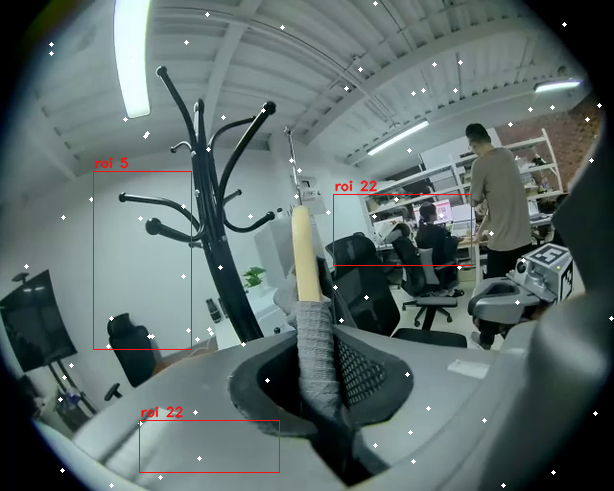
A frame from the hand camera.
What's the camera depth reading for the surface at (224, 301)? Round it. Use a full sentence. The surface at (224, 301) has a depth from the camera of 24 cm.
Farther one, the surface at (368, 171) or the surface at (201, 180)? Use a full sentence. As for the surface at (368, 171) and the surface at (201, 180), the farther away is the surface at (368, 171).
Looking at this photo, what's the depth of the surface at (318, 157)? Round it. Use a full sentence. The scene depth at the surface at (318, 157) is 216 cm.
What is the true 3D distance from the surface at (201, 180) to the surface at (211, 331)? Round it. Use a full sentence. The segment joining the surface at (201, 180) and the surface at (211, 331) has a length of 155 cm.
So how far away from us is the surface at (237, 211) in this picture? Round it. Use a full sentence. The surface at (237, 211) is at a depth of 150 cm.
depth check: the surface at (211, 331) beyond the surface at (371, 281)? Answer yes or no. yes
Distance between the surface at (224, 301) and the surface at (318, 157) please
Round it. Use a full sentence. As the crow flies, the surface at (224, 301) to the surface at (318, 157) is 251 cm.
